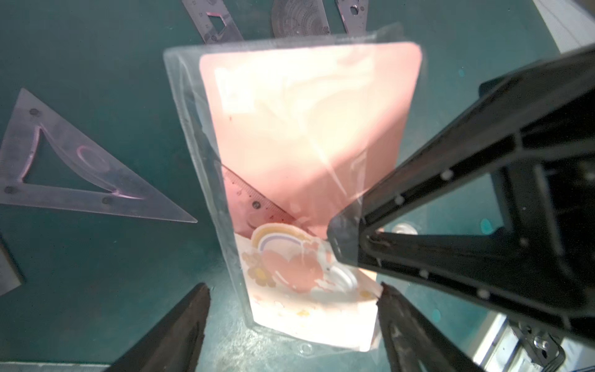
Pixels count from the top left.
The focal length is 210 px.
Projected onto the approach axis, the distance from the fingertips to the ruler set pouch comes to 0.8 inches.
